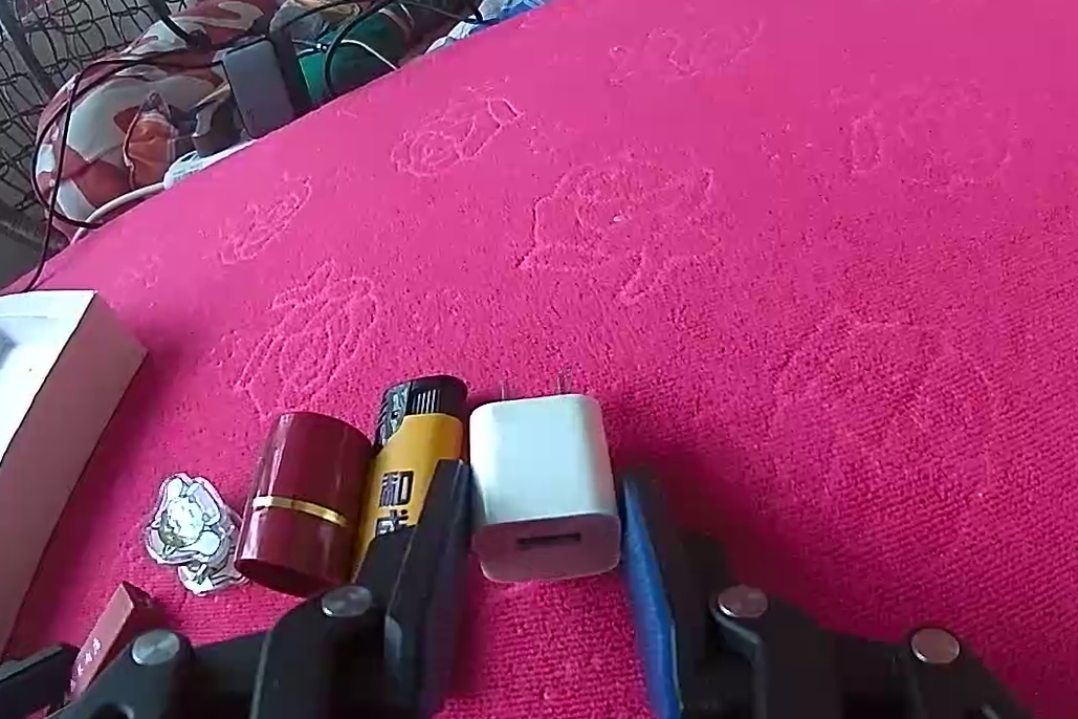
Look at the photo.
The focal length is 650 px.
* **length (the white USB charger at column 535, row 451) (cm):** 3.7
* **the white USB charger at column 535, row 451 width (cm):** 2.4
